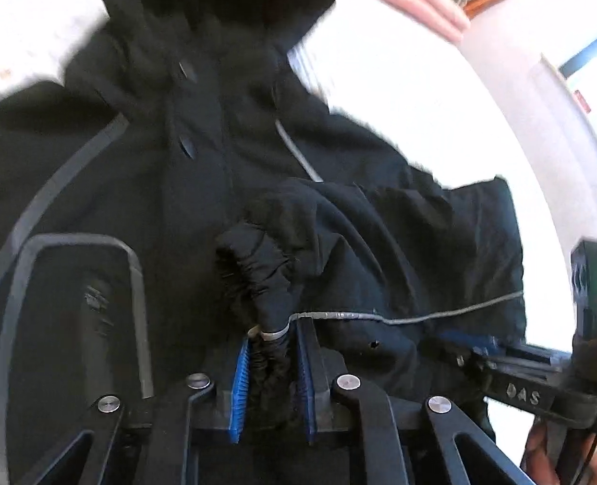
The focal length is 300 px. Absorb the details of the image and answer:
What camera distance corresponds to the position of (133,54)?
6.37 inches

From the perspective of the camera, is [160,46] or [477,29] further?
[477,29]

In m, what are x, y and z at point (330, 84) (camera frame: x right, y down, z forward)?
(0.040, -0.186, 0.315)

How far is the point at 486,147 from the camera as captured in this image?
0.520 m

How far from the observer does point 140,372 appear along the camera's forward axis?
12.3 cm

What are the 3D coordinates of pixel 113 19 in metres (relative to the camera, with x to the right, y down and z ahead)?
(-0.148, -0.187, 0.157)

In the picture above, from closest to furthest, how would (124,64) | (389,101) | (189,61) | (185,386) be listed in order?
(185,386)
(124,64)
(189,61)
(389,101)

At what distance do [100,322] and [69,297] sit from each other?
22 millimetres

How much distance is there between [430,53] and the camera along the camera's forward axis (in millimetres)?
628

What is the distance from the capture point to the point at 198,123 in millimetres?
178

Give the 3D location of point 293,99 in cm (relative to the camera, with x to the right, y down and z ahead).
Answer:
(-0.3, -11.9, 22.8)

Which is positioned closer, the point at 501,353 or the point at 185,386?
the point at 185,386

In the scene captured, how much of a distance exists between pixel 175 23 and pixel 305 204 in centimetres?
23.3

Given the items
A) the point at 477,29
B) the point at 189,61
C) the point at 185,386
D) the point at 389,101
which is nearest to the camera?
the point at 185,386

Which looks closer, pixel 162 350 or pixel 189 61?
pixel 162 350

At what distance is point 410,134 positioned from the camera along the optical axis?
0.357 m

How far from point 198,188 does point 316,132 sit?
4.45 inches

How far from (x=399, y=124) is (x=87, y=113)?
34.7 centimetres

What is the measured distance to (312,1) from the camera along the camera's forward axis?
8.86 inches

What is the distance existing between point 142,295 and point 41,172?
3.98 inches

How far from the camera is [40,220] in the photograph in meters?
0.118

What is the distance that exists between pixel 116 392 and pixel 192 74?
212 mm

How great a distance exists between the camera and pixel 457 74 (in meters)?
0.685
